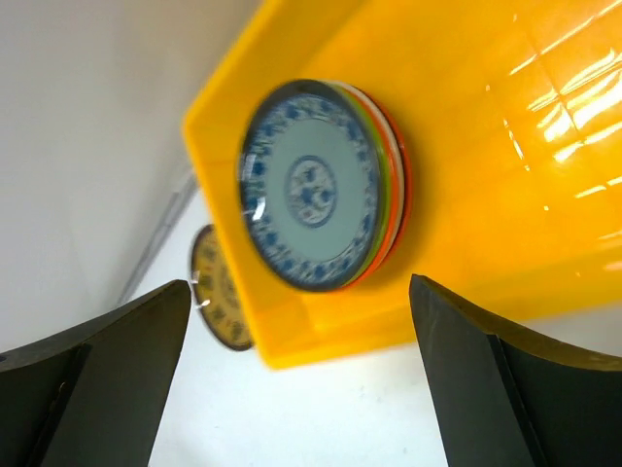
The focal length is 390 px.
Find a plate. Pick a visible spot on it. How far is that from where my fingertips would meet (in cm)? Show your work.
Where the fingertips would meet: at (299, 286), depth ≈ 14.9 cm
Plate: at (312, 197), depth ≈ 28.1 cm
Forward = object depth − fingertip depth = 28.1 − 14.9 = 13.2 cm
Right of the fingertips ≈ 0.5 cm
Down from the fingertips ≈ -4.8 cm
Straight-line distance = √(forward² + right² + down²) = √(13.2² + 0.5² + (-4.8)²) = 14.1 cm
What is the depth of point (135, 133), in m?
0.388
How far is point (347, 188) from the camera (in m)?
0.254
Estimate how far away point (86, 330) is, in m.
0.094
